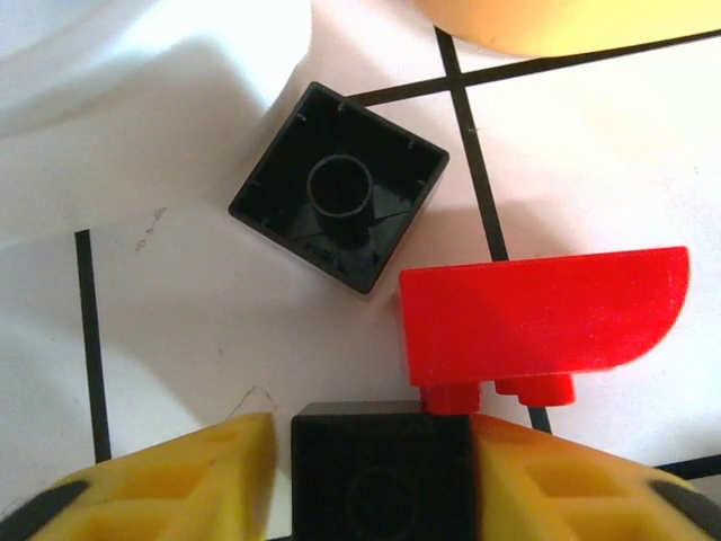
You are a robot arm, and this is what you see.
Operator: Which way should the camera pan to bring the red curved lego located at column 541, row 316 to the centre of the view, left or right?
Robot: Right
Operator: Suppose an object were set at the exact midpoint of the small black lego located at column 383, row 468 and the red curved lego located at column 541, row 316. Would it show up right of the small black lego located at column 383, row 468 in the image?
Robot: Yes
